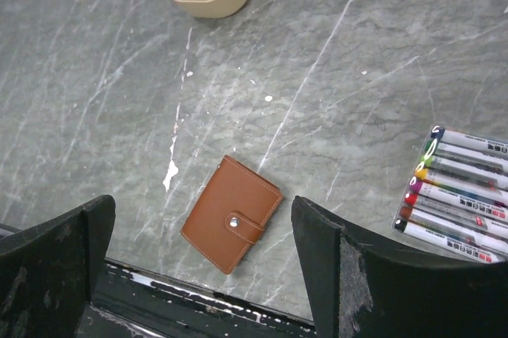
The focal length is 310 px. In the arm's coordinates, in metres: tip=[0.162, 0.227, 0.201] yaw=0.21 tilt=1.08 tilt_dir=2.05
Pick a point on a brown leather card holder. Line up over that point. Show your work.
Brown leather card holder: at (238, 200)
Where the gripper would land: (291, 209)
Error right in the picture ≈ -0.052 m
Error up in the picture ≈ 0.009 m
Picture right, in the arm's axes = (cos(yaw), sin(yaw)) = (cos(0.21), sin(0.21)) = (0.978, 0.208)
Picture up, in the arm's axes = (-sin(yaw), cos(yaw)) = (-0.208, 0.978)
Move = error right * picture right + error up * picture up = -0.052 * (0.978, 0.208) + 0.009 * (-0.208, 0.978) = (-0.053, -0.002) m
New position = tip + move = (0.162, 0.227) + (-0.053, -0.002) = (0.109, 0.225) m
Distance to move = sqrt((-0.053)^2 + (-0.002)^2) = 0.053 m
Already lined up (within 0.02 m)? 0.053 >= 0.02, so no
